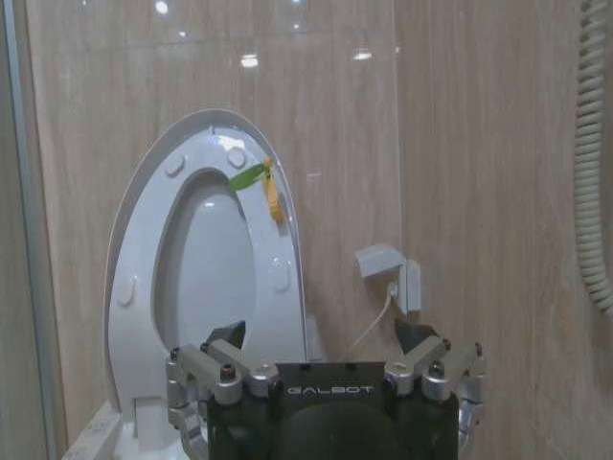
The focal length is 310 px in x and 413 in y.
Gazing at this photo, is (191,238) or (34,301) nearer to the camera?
(191,238)

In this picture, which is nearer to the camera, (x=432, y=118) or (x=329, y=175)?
(x=432, y=118)

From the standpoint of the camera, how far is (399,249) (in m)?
0.95

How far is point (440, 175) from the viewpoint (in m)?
0.66

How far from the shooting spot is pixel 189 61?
90.5 cm

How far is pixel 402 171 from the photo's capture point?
91.5cm

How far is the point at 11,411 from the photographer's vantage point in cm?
86.4

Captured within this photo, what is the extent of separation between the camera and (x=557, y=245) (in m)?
0.36

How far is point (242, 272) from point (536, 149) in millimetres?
523

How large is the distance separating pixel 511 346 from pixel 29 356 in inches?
47.97

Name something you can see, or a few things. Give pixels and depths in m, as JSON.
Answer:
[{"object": "lid", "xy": [206, 260], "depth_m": 0.654}]

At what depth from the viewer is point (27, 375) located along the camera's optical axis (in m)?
0.90

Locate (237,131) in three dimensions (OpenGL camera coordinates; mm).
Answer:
(-149, 158, -656)

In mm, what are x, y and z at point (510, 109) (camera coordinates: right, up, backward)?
(289, 130, -436)

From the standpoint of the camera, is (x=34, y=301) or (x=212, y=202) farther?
(x=34, y=301)

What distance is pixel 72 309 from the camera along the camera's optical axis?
0.95 m

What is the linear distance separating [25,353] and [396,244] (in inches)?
44.27

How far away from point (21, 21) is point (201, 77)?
0.49m
